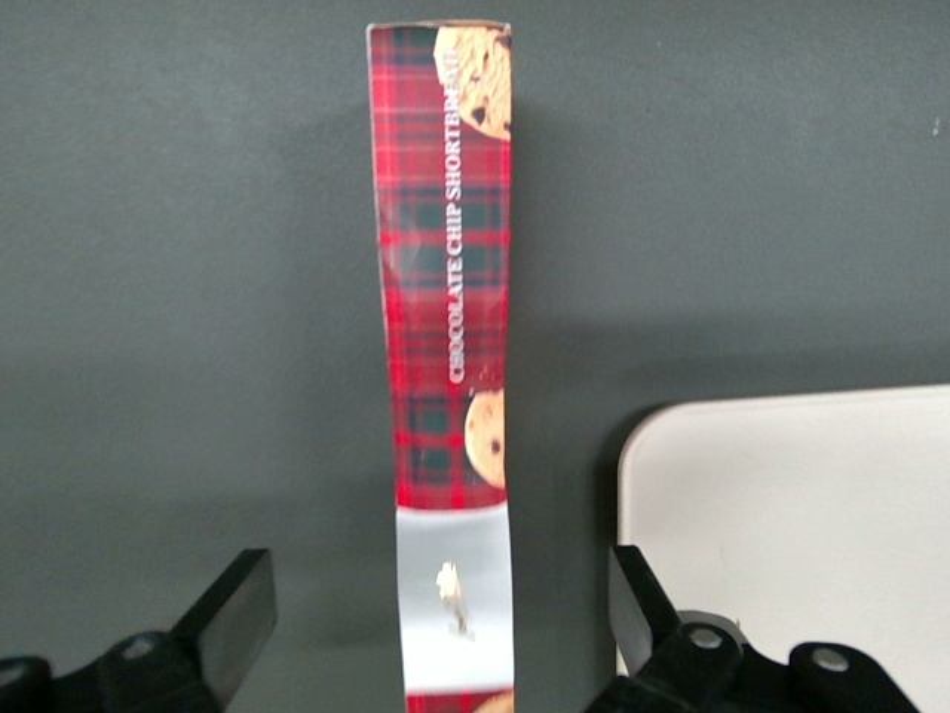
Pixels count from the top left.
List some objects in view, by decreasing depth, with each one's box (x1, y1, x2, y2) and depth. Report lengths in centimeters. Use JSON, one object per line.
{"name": "white plastic tray", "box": [619, 386, 950, 713], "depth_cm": 29.0}
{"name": "red plaid cookie box", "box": [368, 24, 511, 511], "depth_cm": 15.6}

